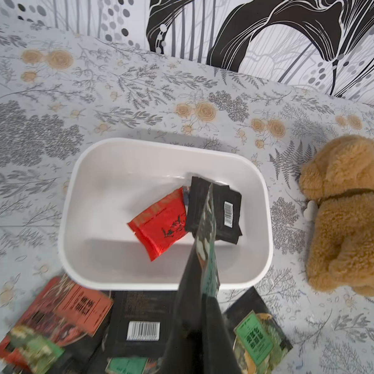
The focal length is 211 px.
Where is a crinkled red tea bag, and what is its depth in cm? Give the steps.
Position in the image: (161, 223)
Edges: (140, 241), (185, 209)
Apparent size = √((185 - 140)² + (241 - 209)²) = 55 px
True size ≈ 7.1 cm
Distance from the camera = focal length × true size / apparent size = 211 × 7.1 / 55 = 27.2 cm
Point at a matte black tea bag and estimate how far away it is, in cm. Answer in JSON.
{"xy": [229, 209], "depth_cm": 32.2}
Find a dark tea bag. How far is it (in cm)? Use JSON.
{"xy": [205, 246], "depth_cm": 12.0}
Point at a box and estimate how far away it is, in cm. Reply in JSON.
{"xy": [69, 207], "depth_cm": 22.2}
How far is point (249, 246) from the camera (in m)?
0.307
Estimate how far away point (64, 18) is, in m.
0.360
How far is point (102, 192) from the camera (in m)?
0.294
